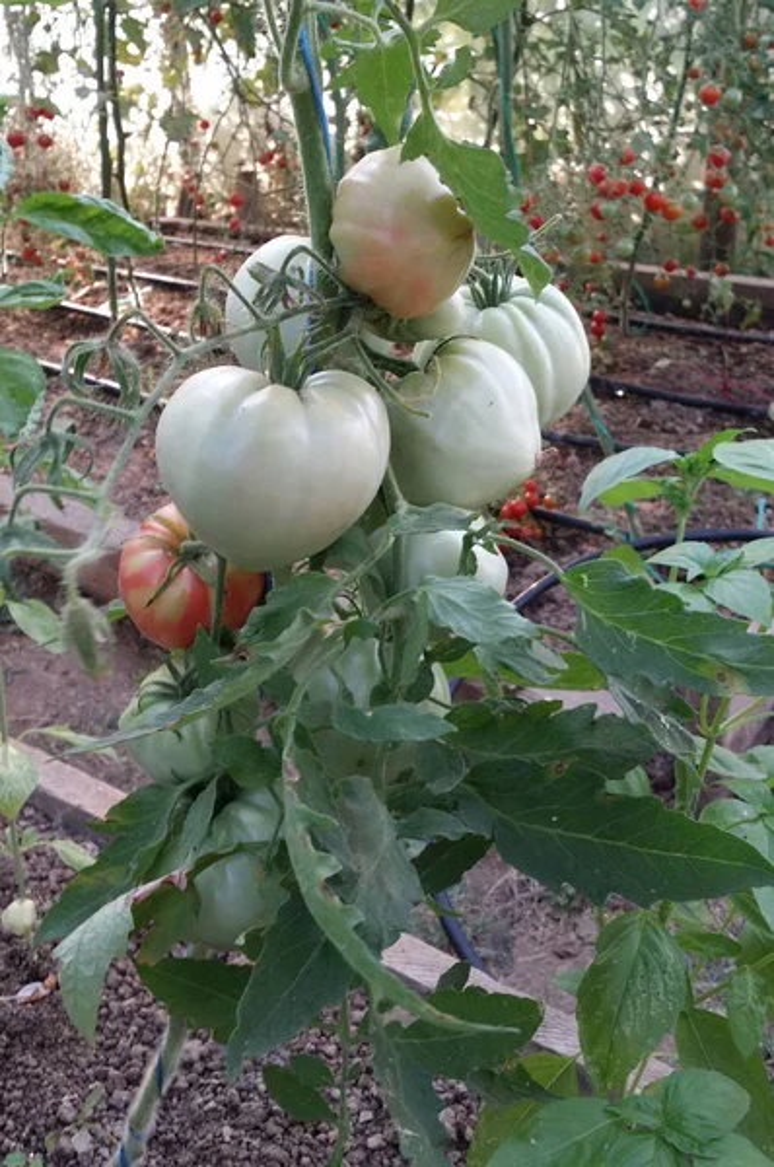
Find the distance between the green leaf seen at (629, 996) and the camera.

Around 87.5 cm.

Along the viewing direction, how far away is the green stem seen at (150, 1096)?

Around 98.7 cm.

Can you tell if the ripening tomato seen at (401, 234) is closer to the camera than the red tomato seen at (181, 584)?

Yep.

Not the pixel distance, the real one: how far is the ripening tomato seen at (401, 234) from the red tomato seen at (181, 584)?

Around 23.7 cm.

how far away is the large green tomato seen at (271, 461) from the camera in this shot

Around 73.5 cm.

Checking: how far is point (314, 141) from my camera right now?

Around 78.4 cm.

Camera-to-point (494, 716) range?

Around 80.3 cm.

